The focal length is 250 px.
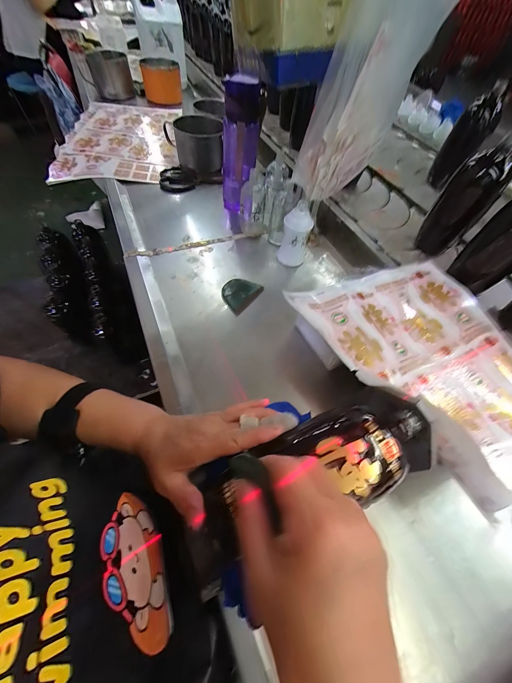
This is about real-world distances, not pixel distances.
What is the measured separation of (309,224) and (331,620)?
0.492 meters

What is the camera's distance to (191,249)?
517 mm

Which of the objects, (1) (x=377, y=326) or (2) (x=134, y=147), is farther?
(2) (x=134, y=147)

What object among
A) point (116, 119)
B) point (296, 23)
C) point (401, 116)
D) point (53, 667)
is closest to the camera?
point (53, 667)

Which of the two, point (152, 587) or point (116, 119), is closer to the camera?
point (152, 587)

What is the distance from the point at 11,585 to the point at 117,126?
3.188 feet

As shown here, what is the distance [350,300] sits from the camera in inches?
15.77

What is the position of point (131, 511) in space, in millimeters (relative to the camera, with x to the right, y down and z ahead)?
(-122, 167, 246)

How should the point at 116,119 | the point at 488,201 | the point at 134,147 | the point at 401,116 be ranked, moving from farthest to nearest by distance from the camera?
1. the point at 401,116
2. the point at 116,119
3. the point at 134,147
4. the point at 488,201

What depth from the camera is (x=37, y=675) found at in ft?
0.430

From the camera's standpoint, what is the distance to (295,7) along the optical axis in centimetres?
27.3

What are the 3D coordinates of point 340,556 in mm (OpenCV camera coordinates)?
(39, 98, 114)

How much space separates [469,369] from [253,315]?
0.346m

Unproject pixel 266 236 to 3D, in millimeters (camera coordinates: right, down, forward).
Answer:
(23, -239, 566)

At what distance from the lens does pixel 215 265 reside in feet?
1.631

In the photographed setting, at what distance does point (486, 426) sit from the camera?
31.8 centimetres

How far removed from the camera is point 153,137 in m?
0.671

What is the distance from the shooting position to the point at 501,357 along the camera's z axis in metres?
0.374

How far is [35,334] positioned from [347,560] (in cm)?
98.4

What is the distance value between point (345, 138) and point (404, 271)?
0.236m

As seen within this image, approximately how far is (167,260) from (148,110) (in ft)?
2.079

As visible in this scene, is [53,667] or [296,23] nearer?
[53,667]

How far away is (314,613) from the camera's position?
0.340 ft
